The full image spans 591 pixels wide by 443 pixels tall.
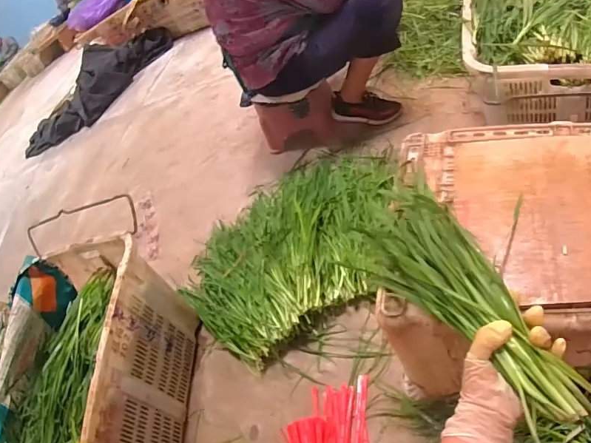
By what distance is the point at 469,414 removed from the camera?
410 mm

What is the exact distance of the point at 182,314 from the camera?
3.917ft

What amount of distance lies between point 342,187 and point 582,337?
871mm

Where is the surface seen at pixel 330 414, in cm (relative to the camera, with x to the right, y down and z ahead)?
(5.9, 41.5, 92.6)

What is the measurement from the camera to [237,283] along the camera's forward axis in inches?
46.74

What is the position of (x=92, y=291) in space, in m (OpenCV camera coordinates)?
(-0.549, 0.159, 1.113)

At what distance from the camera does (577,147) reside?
2.073 ft

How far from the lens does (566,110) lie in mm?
905

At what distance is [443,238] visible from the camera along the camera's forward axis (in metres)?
0.56

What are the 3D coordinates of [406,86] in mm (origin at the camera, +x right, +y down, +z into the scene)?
(357, -469, 1490)

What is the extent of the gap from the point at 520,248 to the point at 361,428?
0.54 metres

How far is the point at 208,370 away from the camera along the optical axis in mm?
1178

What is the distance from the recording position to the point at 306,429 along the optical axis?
916 millimetres

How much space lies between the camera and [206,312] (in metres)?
1.24

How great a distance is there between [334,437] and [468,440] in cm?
57.6
